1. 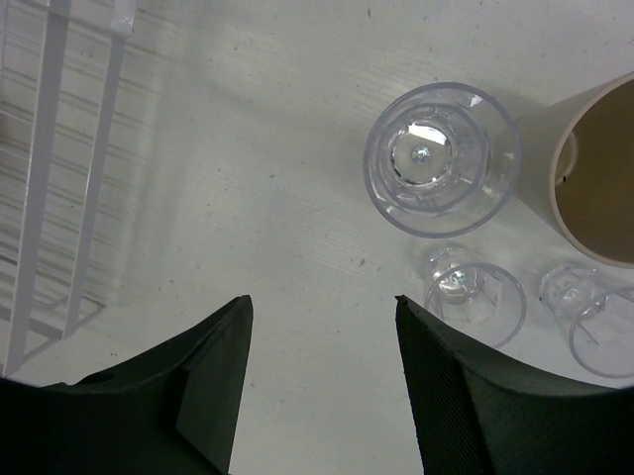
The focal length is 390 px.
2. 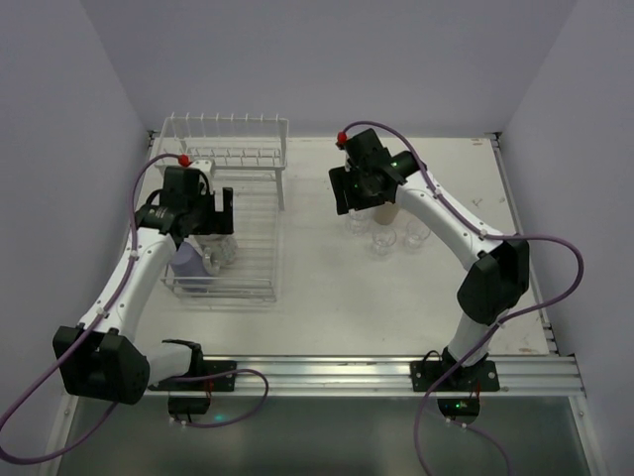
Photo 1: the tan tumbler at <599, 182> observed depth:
0.249 m.
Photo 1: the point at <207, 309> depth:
0.347 m.
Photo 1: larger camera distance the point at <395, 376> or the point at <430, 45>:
The point at <395, 376>.
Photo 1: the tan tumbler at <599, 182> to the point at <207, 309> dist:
0.315 m.
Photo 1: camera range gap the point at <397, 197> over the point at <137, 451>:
0.239 m.
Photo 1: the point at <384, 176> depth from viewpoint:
0.298 m.
